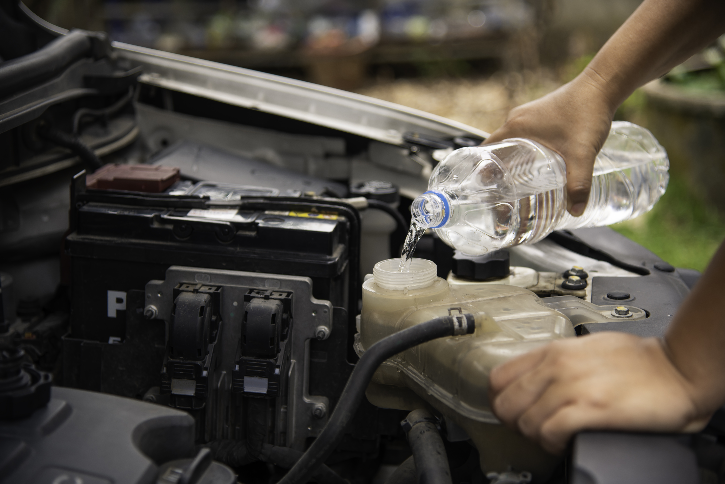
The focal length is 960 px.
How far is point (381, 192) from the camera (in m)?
0.924
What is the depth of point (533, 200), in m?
0.911
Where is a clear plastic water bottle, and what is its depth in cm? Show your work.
Pixel: (537, 190)
Endpoints: (411, 210), (668, 166)
Size in the image = √((668 − 411)² + (210 − 166)²) = 261 px
Real size ≈ 24.6 cm
Distance = focal length × real size / size in the image = 960 × 24.6 / 261 = 90.5 cm
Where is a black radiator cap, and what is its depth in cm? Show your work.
Pixel: (481, 265)
Endpoints: (453, 266), (508, 264)
Size in the image = √((508 − 453)² + (266 − 264)²) = 55 px
Real size ≈ 4.7 cm
Distance = focal length × real size / size in the image = 960 × 4.7 / 55 = 82.0 cm
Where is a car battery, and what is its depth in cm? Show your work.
Pixel: (201, 248)
Endpoints: (71, 315), (358, 259)
Size in the image = √((358 − 71)² + (315 − 259)²) = 292 px
Real size ≈ 24.6 cm
Distance = focal length × real size / size in the image = 960 × 24.6 / 292 = 80.9 cm
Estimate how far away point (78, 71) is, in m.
0.976
